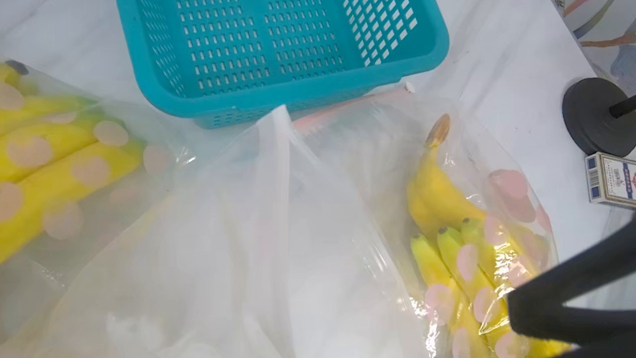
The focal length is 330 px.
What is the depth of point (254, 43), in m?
0.37
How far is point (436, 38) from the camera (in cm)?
29.5
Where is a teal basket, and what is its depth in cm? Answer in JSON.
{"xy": [288, 11], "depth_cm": 38.7}
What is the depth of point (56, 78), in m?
0.32
